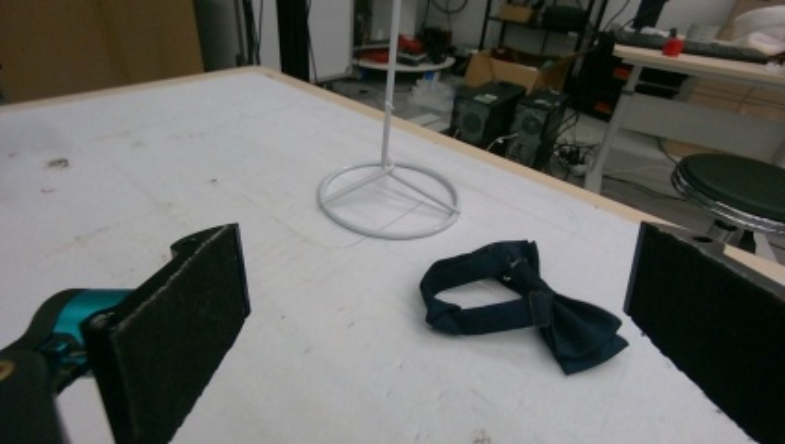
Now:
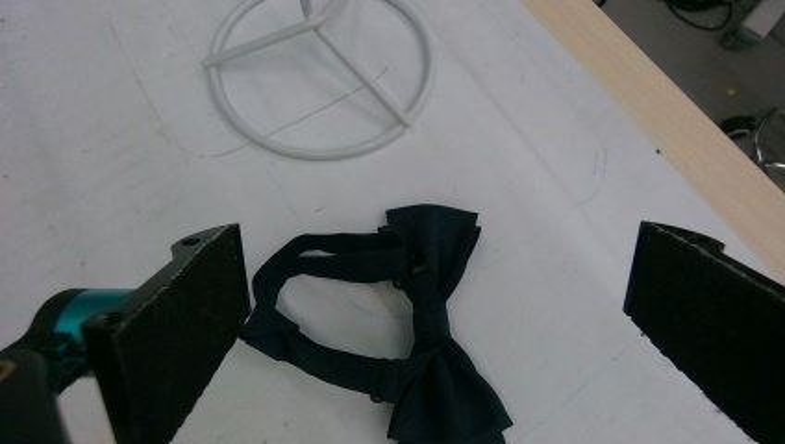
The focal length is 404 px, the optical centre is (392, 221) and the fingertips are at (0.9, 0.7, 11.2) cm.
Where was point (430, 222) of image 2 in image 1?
[505, 244]
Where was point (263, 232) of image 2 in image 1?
[401, 277]
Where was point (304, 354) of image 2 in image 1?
[473, 320]
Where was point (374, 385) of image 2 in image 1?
[533, 314]
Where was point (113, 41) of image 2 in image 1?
[250, 204]
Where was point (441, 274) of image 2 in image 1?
[530, 262]
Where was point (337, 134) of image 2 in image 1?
[418, 225]
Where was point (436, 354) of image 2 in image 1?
[553, 296]
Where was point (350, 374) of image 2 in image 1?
[513, 315]
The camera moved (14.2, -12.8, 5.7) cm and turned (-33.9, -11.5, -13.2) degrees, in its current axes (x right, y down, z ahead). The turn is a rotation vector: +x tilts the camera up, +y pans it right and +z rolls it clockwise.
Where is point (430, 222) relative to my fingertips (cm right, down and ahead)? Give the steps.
Same point in image 1: (505, 244)
Lens distortion: small
Without the rotation = (505, 244) rotated by (33.9, 11.5, 13.2) degrees = (646, 19)
Disparity in x = 646 − 430 = 216 px
Pixels from centre = 646 − 392 = 254 px
Depth = (focal length × move right − pixels from centre × move ahead) ÷ disparity = (404 × 14.2 − 254 × 5.7) ÷ 216 = (5736.8 − 1447.8) ÷ 216 = 4289 ÷ 216 = 19.9 cm
Right of the camera = (x − centre x) × depth ÷ focal length = (430 − 392) × 19.9 ÷ 404 = 1.9 cm
Down from the camera = (y − centre y) × depth ÷ focal length = (222 − 221) × 19.9 ÷ 404 = 0.0 cm
From the fingertips = (right, down, depth) − fingertips = (1.9, 0.0, 19.9) − (0.9, 0.7, 11.2) = (1.0, -0.7, 8.7) cm
Would closing now pinch that exact spot? no
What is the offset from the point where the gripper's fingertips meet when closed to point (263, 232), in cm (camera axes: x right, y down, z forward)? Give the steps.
Same point in image 1: (401, 277)
Lens distortion: small
Without the rotation = (401, 277) rotated by (33.9, 11.5, 13.2) degrees = (506, 35)
Disparity in x = 506 − 263 = 243 px
Pixels from centre = 506 − 392 = 114 px
Depth = (focal length × move right − pixels from centre × move ahead) ÷ disparity = (404 × 14.2 − 114 × 5.7) ÷ 243 = (5736.8 − 649.8) ÷ 243 = 5087 ÷ 243 = 20.9 cm
Right of the camera = (x − centre x) × depth ÷ focal length = (263 − 392) × 20.9 ÷ 404 = -6.7 cm
Down from the camera = (y − centre y) × depth ÷ focal length = (232 − 221) × 20.9 ÷ 404 = 0.6 cm
From the fingertips = (right, down, depth) − fingertips = (-6.7, 0.6, 20.9) − (0.9, 0.7, 11.2) = (-7.6, -0.1, 9.7) cm
Would closing now pinch that exact spot? no
